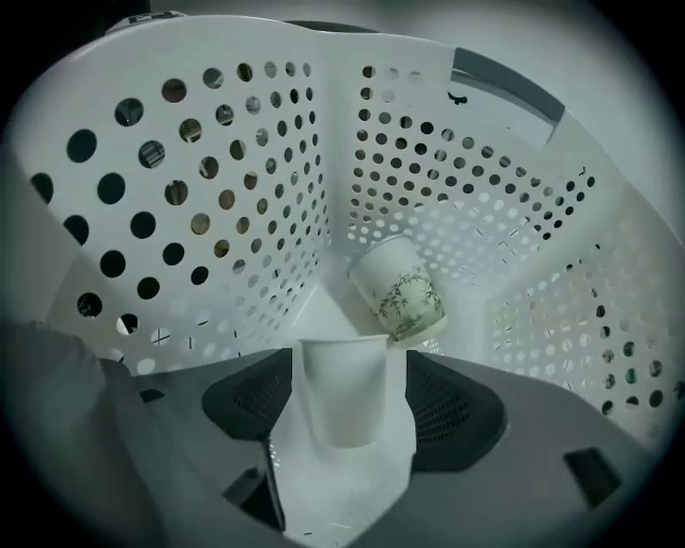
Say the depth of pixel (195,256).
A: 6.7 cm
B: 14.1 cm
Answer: A
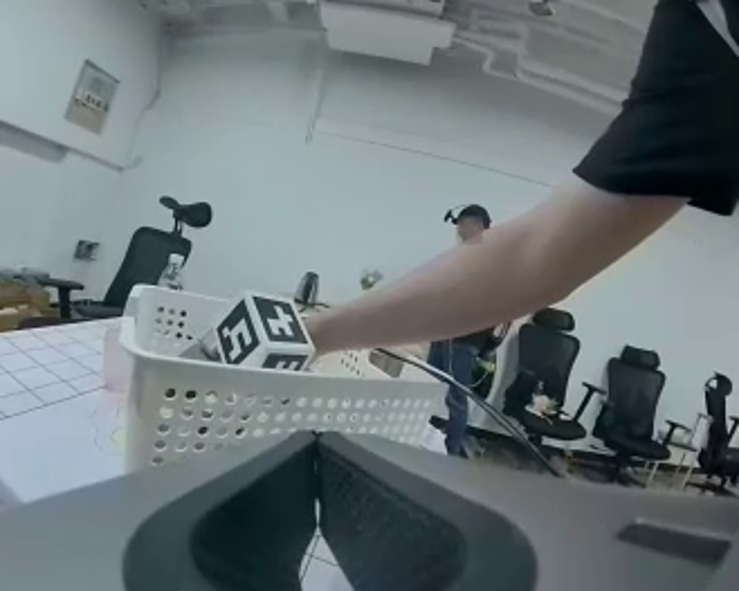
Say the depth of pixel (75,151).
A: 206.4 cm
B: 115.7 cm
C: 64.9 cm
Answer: A
